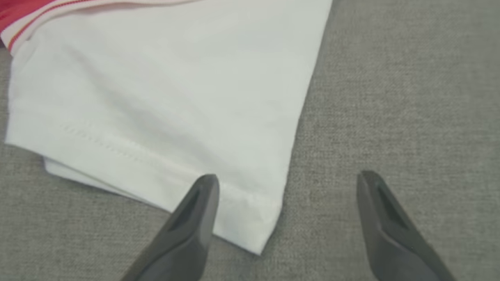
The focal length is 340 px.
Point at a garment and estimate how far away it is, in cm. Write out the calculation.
Pixel: (157, 92)
Edges: (24, 44), (300, 112)
Span in the image = √((300 - 24)² + (112 - 44)²) = 284 px
Physical span ≈ 11.7 cm
Depth = focal length × physical span / span in the image = 340 × 11.7 / 284 = 14.0 cm
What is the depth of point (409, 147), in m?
0.117
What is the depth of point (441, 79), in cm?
12.7
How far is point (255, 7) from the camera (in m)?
0.149
